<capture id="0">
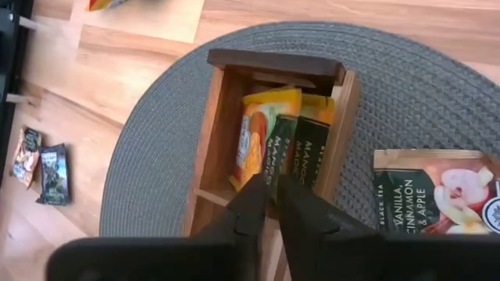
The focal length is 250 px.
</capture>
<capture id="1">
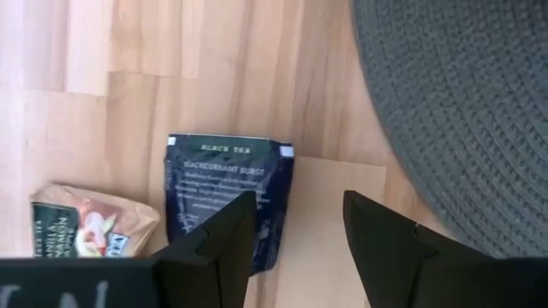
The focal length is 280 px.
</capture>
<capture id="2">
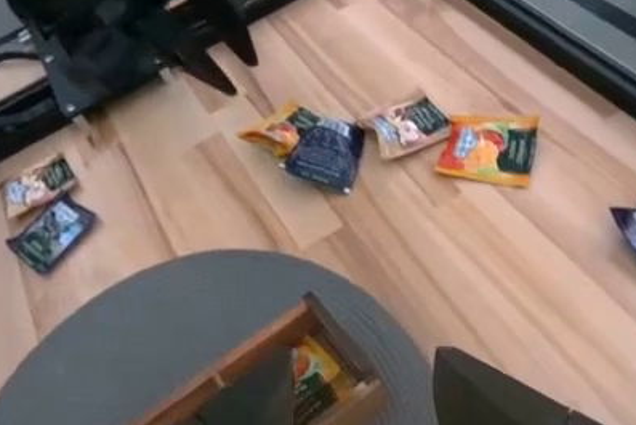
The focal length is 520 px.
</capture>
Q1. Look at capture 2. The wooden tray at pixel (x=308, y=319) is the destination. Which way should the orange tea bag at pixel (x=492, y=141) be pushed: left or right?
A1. left

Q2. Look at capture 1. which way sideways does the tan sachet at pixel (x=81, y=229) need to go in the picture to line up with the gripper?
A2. right

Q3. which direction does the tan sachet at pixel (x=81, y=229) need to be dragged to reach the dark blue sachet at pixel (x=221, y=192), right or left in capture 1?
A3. right

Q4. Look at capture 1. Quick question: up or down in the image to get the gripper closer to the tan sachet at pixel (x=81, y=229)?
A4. down

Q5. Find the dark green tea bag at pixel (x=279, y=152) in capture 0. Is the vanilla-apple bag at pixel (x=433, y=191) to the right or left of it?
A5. right

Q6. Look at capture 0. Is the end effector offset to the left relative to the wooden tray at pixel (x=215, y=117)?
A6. no

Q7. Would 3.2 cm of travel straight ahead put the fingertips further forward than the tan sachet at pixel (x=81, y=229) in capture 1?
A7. yes

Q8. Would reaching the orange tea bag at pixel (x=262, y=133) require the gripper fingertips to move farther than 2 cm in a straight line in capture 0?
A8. yes

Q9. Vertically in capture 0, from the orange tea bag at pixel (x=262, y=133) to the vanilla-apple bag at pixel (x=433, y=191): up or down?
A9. down

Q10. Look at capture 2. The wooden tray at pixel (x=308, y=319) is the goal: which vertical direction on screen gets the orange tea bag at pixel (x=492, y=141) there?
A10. down

